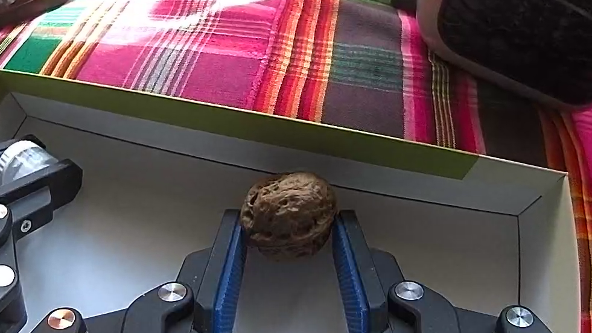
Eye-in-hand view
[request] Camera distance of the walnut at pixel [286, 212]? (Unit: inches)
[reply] About 4.1 in from the camera.
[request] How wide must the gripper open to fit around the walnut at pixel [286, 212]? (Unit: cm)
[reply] Looks like 2.9 cm.
